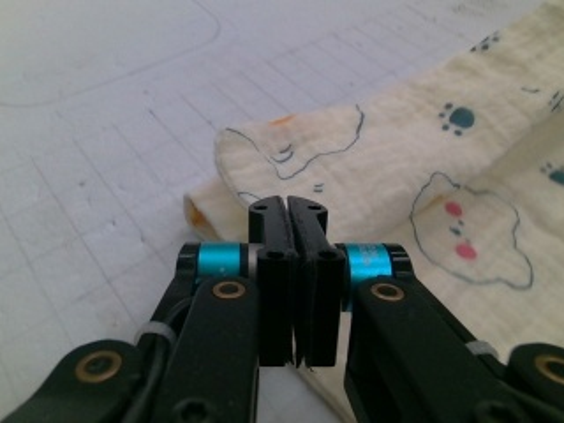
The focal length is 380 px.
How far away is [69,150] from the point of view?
6.50 inches

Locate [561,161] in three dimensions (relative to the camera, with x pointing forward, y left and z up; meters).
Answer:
(0.212, -0.145, 0.026)

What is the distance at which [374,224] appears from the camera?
0.482 feet

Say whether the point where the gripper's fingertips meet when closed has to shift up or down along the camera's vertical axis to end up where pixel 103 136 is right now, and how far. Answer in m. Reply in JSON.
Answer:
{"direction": "up", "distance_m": 0.043}

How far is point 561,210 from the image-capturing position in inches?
7.51

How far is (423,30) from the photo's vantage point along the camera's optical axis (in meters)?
0.286

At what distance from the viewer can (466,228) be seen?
176mm

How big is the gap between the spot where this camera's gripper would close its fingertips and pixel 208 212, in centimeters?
3.8

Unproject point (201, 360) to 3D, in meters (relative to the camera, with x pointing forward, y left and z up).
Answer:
(0.053, 0.011, -0.021)

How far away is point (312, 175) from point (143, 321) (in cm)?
8.4

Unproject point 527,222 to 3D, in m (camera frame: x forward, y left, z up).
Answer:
(0.184, -0.111, -0.005)

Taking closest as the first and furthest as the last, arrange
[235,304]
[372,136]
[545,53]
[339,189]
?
[235,304], [339,189], [372,136], [545,53]

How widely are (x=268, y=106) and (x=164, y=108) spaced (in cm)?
5.5

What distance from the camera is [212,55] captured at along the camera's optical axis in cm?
22.4

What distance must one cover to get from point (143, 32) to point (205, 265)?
0.662 ft

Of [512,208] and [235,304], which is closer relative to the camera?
[235,304]

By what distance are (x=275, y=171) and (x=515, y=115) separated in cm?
11.3

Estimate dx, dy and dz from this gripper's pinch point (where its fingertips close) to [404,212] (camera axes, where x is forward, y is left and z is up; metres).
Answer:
(0.044, -0.050, 0.007)

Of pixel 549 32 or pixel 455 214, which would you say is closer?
pixel 455 214

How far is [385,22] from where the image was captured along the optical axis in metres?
0.284

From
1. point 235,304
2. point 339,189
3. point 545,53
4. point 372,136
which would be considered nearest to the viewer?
point 235,304

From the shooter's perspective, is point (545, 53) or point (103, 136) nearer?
point (103, 136)

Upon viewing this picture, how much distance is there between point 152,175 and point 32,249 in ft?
0.184

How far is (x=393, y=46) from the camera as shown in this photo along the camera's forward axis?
265 mm

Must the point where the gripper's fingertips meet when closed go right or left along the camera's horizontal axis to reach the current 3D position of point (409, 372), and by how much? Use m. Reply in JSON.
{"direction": "right", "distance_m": 0.019}

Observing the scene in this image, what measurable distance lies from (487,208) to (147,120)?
0.167 metres

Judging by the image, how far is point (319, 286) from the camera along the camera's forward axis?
0.258 feet
